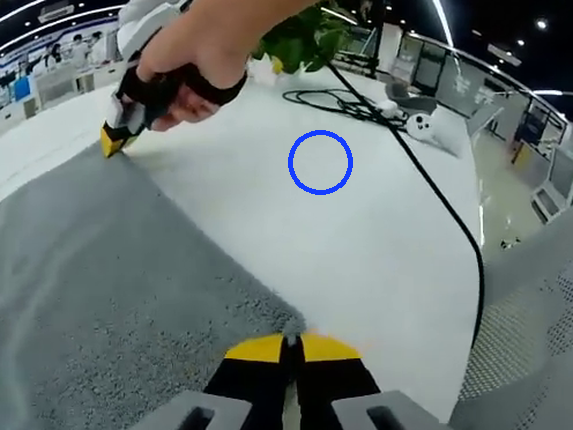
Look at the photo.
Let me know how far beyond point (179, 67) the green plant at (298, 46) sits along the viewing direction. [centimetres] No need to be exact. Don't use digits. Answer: thirty-one centimetres
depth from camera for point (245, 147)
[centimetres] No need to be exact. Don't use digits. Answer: thirty centimetres
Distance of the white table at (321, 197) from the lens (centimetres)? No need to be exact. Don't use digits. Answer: twenty-three centimetres
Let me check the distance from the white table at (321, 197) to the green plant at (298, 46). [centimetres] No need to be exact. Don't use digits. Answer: forty-five centimetres
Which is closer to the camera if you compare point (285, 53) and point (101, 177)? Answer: point (101, 177)
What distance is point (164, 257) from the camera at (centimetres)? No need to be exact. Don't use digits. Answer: fifteen centimetres
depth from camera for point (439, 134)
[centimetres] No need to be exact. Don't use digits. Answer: forty-three centimetres
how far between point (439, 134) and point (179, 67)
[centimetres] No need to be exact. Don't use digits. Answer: forty-nine centimetres
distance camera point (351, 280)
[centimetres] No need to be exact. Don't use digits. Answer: sixteen centimetres
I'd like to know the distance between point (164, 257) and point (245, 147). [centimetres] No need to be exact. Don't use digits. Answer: nineteen centimetres
